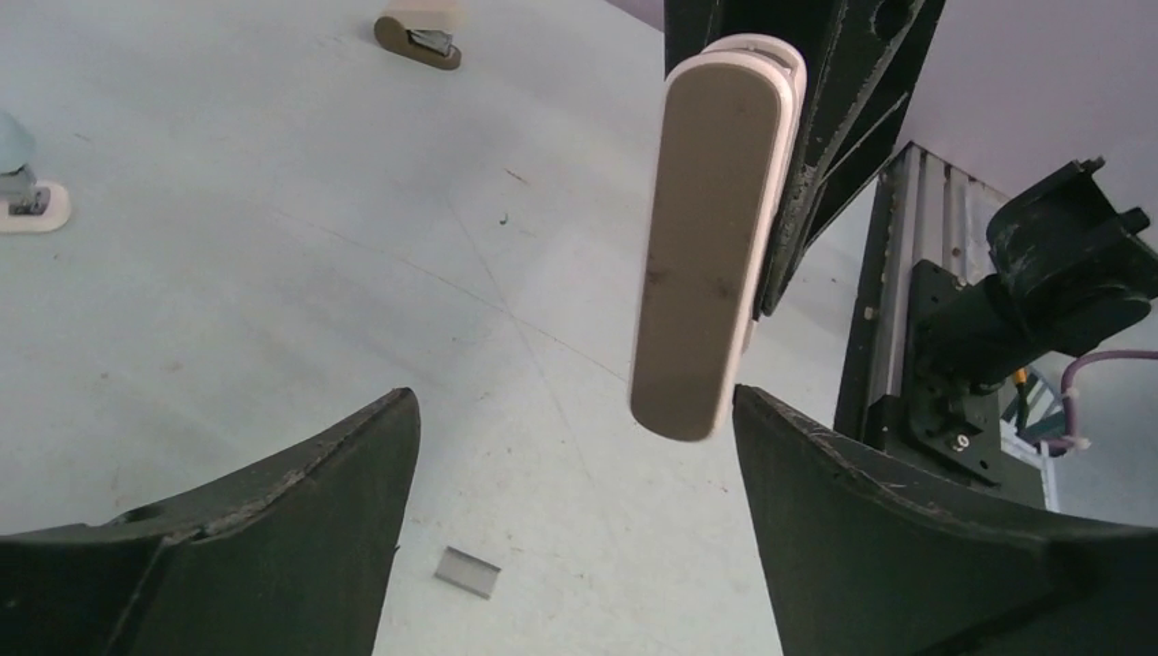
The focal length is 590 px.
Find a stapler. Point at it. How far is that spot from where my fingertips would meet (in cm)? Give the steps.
Where the fingertips would meet: at (575, 400), depth ≈ 14.9 cm
Stapler: at (415, 26), depth ≈ 44.2 cm
Ahead = object depth − fingertip depth = 44.2 − 14.9 = 29.3 cm
Right of the fingertips ≈ -12.4 cm
Down from the fingertips ≈ -24.8 cm
Total distance = √(ahead² + right² + down²) = √(29.3² + (-12.4)² + (-24.8)²) = 40.3 cm
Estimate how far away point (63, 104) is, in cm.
33.6
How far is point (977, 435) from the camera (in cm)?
38.8
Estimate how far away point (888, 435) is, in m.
0.38
